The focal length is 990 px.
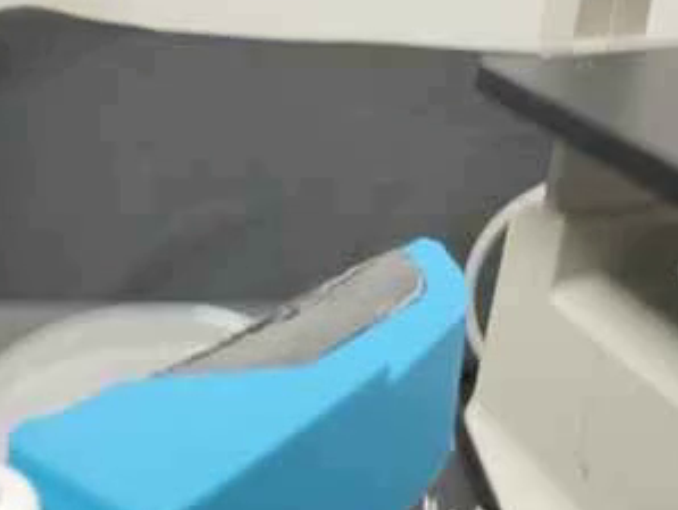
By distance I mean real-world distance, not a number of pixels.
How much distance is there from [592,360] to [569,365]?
1.5 centimetres

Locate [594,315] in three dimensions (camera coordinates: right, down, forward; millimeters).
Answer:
(99, 23, 394)

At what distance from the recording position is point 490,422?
45.6cm

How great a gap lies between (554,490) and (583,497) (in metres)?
0.018

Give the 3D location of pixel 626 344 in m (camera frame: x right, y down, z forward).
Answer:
(0.106, 0.032, 0.377)

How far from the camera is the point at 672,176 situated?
0.290m

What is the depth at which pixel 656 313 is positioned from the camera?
39.1 cm

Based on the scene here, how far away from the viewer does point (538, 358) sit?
421 mm

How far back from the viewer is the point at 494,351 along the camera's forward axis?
0.450 meters

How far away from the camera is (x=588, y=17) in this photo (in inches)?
15.08

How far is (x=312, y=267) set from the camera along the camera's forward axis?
0.611m

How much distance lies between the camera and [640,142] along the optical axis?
0.304 meters

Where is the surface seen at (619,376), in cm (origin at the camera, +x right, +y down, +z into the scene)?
(10.2, 4.4, 37.4)

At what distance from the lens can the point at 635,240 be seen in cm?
41.9
